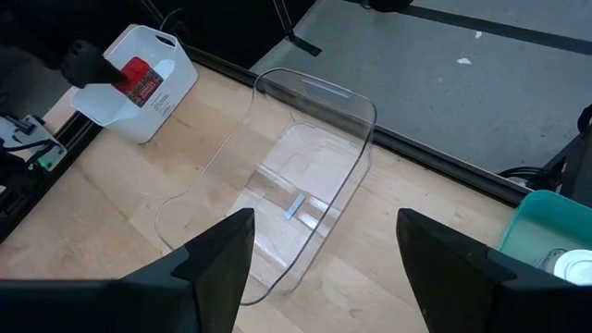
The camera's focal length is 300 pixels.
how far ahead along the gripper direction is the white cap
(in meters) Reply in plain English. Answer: The fingertips would come level with the white cap after a forward move of 0.083 meters.
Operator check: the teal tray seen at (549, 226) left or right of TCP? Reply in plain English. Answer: To reach the teal tray, the hand has to go right.
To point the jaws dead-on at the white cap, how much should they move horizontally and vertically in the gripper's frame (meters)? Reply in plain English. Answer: Relative to where the gripper currently aims, the white cap lies 0.192 meters right and 0.092 meters down.
